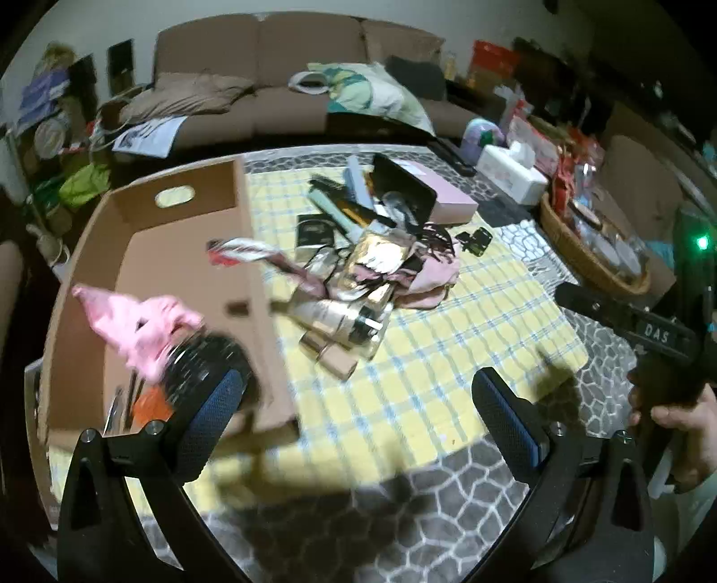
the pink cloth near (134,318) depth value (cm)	23.3
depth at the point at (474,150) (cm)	66.7
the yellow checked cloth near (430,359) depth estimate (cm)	28.3
